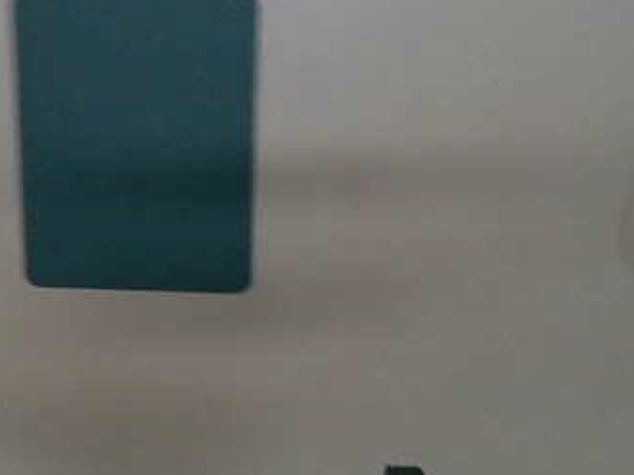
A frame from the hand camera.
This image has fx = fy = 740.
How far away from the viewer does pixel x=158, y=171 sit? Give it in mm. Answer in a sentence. Relative to the camera, pixel x=158, y=171 sits at a depth of 499 mm.
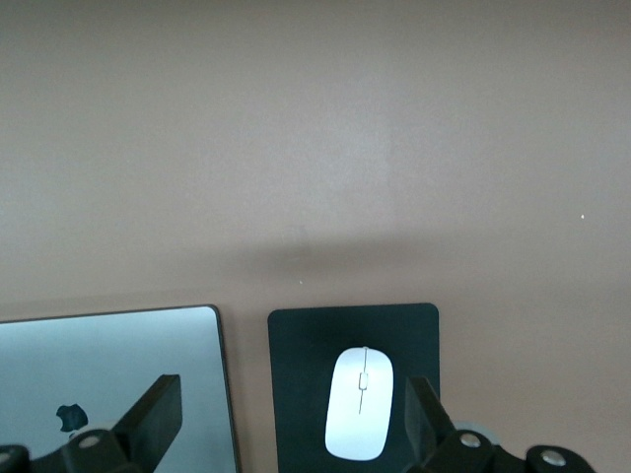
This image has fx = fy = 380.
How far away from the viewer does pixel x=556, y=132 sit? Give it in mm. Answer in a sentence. Relative to the camera, pixel x=556, y=132 sits at a depth of 342 mm.
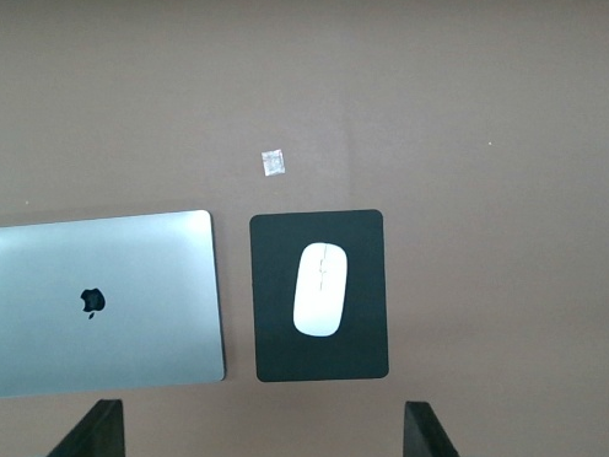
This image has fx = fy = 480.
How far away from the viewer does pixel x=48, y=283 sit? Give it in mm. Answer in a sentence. Relative to the camera, pixel x=48, y=283 sits at a depth of 575 mm.
